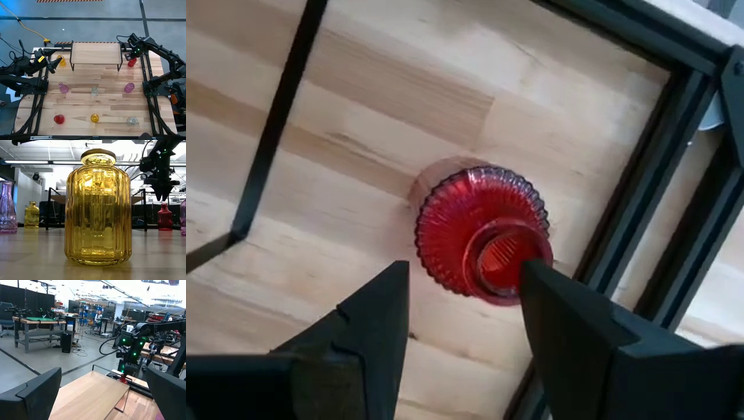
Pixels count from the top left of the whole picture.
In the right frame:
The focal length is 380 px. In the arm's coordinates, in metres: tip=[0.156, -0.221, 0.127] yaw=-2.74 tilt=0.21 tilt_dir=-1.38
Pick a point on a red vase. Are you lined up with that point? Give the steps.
Red vase: at (483, 233)
Going straight down, the gripper lands at: (459, 257)
Error right in the image ≈ 0.008 m
Error up in the image ≈ 0.009 m
Image right, in the arm's axes = (cos(yaw), sin(yaw)) = (cos(-2.74), sin(-2.74)) = (-0.920, -0.391)
Image up, in the arm's axes = (-sin(yaw), cos(yaw)) = (0.391, -0.920)
Move = error right × image right + error up × image up = 0.008 × (-0.920, -0.391) + 0.009 × (0.391, -0.920) = (-0.004, -0.011) m
Goal = tip + move = (0.156, -0.221) + (-0.004, -0.011) = (0.152, -0.232) m
Distance to move = √((-0.004)² + (-0.011)²) = 0.012 m
Lined up (within 0.02 m)? 0.012 < 0.02, so yes
